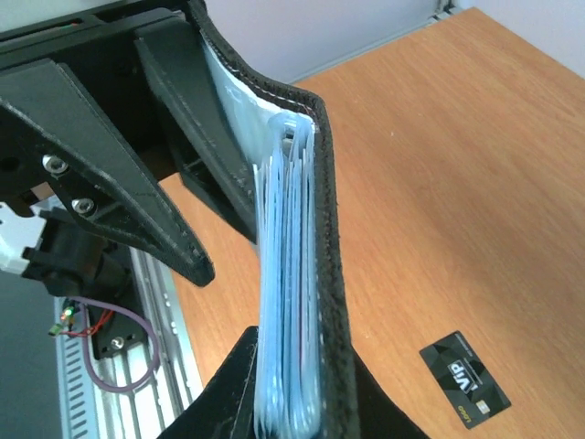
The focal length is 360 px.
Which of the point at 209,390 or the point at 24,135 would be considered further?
the point at 24,135

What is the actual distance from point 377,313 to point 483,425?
0.491 feet

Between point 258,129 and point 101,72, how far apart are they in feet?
0.224

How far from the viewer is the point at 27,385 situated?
45.6cm

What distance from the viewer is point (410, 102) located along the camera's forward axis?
0.596 meters

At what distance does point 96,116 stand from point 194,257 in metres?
0.050

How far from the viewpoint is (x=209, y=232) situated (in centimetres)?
53.2

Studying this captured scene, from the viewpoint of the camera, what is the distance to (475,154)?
0.523m

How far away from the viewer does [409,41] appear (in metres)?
0.676

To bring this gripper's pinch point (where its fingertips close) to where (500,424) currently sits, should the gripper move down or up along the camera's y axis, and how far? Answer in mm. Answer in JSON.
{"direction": "down", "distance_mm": 174}

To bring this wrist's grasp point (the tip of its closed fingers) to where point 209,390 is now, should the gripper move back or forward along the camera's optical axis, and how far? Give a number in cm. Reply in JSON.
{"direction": "back", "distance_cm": 3.5}

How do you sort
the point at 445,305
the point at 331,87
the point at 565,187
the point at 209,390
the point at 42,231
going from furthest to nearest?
the point at 331,87 → the point at 565,187 → the point at 445,305 → the point at 42,231 → the point at 209,390

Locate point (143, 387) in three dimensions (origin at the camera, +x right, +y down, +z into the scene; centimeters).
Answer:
(-17.7, 20.6, 43.1)

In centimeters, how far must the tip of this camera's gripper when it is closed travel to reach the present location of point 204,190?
7.2

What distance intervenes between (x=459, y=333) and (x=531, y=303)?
0.091 m

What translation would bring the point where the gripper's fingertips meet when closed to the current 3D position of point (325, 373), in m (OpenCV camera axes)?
(0.005, -0.011, -0.043)

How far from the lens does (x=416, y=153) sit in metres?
0.542

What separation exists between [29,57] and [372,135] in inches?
20.46

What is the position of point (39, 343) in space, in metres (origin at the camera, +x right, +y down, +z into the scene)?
(-0.340, 0.172, 0.483)

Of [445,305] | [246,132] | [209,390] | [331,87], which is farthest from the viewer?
[331,87]

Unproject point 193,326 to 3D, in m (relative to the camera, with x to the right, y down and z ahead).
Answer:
(-0.125, 0.142, 0.463)

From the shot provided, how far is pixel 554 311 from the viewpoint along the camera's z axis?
15.72 inches

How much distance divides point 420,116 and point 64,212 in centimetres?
52.0

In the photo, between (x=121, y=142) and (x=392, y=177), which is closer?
(x=121, y=142)

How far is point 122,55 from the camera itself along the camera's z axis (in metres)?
0.123

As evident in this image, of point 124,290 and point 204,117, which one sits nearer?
point 204,117

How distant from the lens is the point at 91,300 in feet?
1.507
